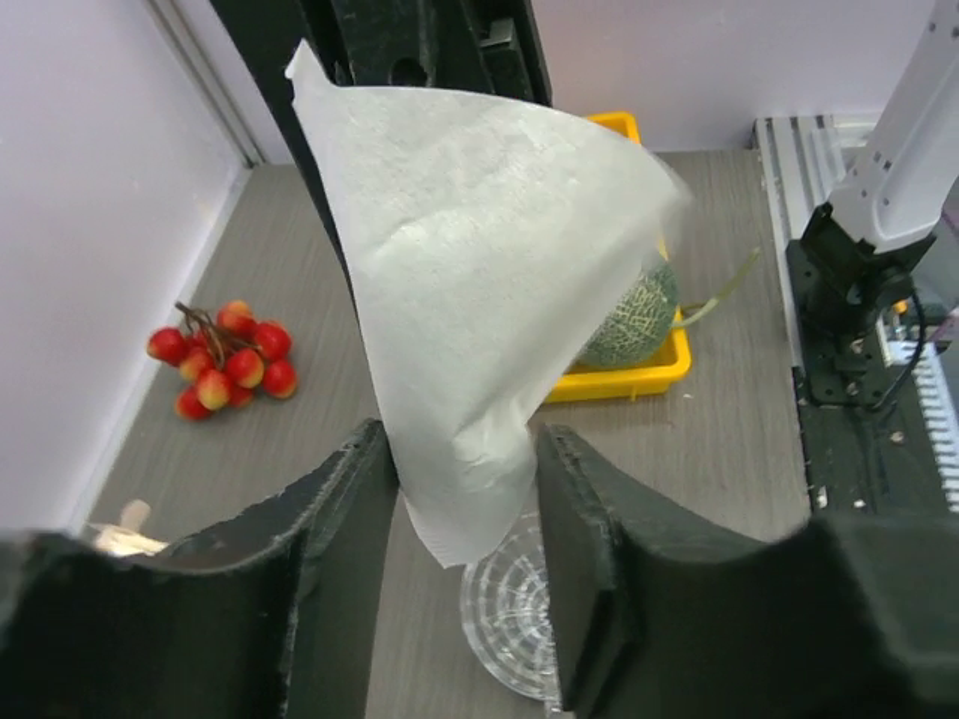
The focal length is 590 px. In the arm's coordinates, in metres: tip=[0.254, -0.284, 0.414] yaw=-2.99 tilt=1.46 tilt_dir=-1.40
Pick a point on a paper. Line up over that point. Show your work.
Paper: pixel (501, 220)
Spot straight below the gripper: (467, 434)
Offset right in the image: about 0.017 m
Offset up in the image: about 0.022 m
Image right, in the arm's axes = (cos(yaw), sin(yaw)) = (cos(-2.99), sin(-2.99)) = (-0.989, -0.151)
Image up, in the arm's axes = (-sin(yaw), cos(yaw)) = (0.151, -0.989)
Move = offset right * image right + offset up * image up = 0.017 * (-0.989, -0.151) + 0.022 * (0.151, -0.989) = (-0.013, -0.024) m
Target = tip + move = (0.254, -0.284) + (-0.013, -0.024) = (0.241, -0.308) m
Distance to move = sqrt((-0.013)^2 + (-0.024)^2) = 0.027 m
Lined up before moving (within 0.02 m)? 0.027 >= 0.02, so no
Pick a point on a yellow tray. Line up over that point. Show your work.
Yellow tray: pixel (651, 378)
Spot straight below the gripper: (467, 434)
Offset right in the image: about 0.096 m
Offset up in the image: about 0.208 m
Image right, in the arm's axes = (cos(yaw), sin(yaw)) = (cos(-2.99), sin(-2.99)) = (-0.989, -0.151)
Image up, in the arm's axes = (-sin(yaw), cos(yaw)) = (0.151, -0.989)
Move = offset right * image right + offset up * image up = 0.096 * (-0.989, -0.151) + 0.208 * (0.151, -0.989) = (-0.064, -0.220) m
Target = tip + move = (0.254, -0.284) + (-0.064, -0.220) = (0.190, -0.504) m
Distance to move = sqrt((-0.064)^2 + (-0.220)^2) = 0.229 m
Lined up before moving (within 0.02 m)? 0.229 >= 0.02, so no
